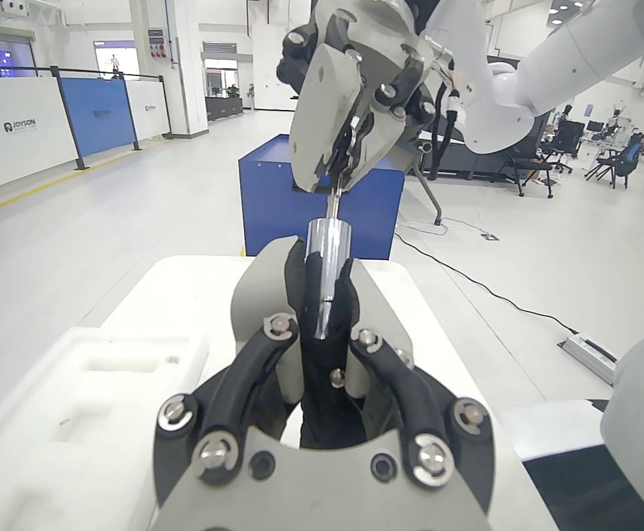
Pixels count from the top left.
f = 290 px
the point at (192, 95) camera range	5025 millimeters
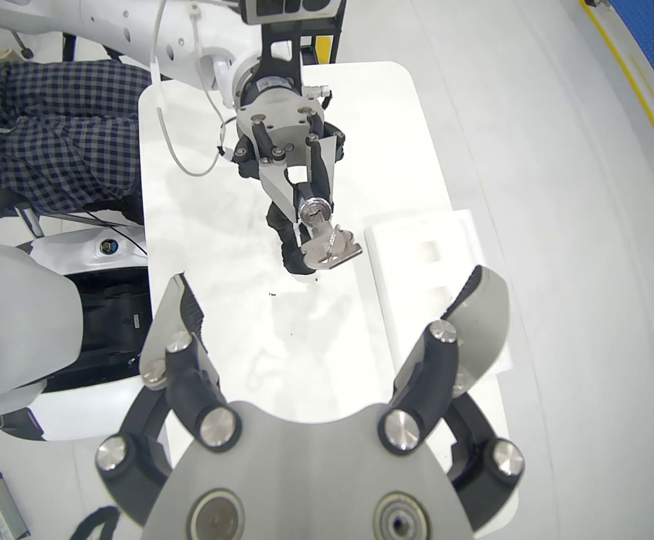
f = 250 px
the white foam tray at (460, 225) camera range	466 millimeters
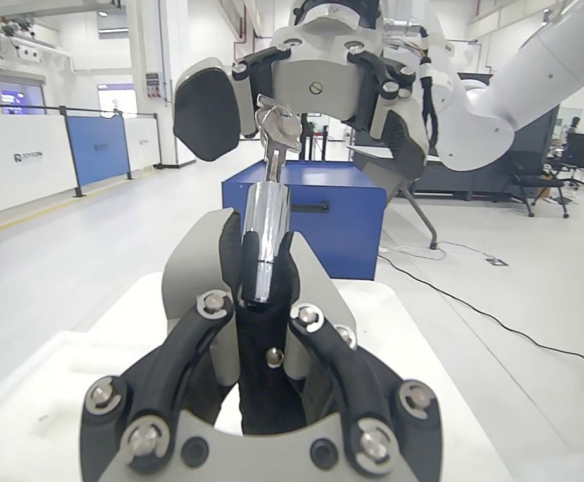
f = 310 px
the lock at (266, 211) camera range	124 millimeters
